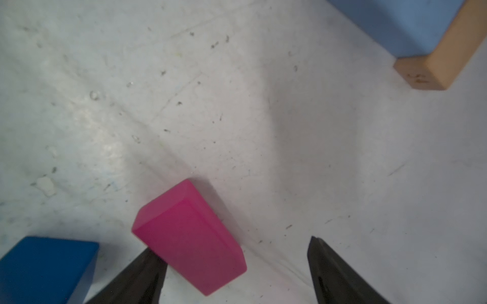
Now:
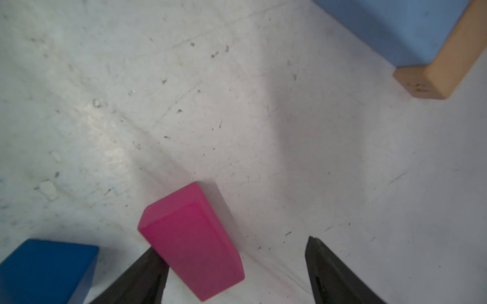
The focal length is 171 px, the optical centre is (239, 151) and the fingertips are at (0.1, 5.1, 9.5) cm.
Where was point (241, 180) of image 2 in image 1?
[242, 174]
